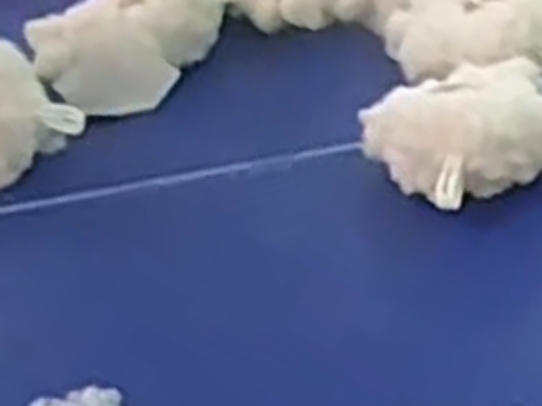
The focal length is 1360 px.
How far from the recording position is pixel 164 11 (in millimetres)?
954

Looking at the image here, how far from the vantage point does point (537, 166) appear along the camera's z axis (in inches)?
31.17

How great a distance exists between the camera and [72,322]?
2.594 feet

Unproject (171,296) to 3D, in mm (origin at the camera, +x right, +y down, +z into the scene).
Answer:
(-58, 56, 817)

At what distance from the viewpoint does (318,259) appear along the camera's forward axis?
816 mm

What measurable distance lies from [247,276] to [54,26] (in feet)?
1.025

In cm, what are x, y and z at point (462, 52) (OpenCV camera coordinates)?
(12.1, -9.6, 86.5)

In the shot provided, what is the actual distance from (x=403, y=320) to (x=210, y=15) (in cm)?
32.6

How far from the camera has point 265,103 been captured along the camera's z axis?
101.3 cm

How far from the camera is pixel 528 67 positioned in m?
0.850

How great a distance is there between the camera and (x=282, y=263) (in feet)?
2.696

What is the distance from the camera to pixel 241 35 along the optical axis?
3.323ft

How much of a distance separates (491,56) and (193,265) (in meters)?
0.227

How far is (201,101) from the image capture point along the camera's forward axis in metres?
0.993

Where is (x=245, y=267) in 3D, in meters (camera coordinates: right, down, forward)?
(-0.015, 0.039, 0.827)

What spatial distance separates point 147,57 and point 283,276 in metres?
0.222

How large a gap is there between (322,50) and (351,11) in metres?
0.042
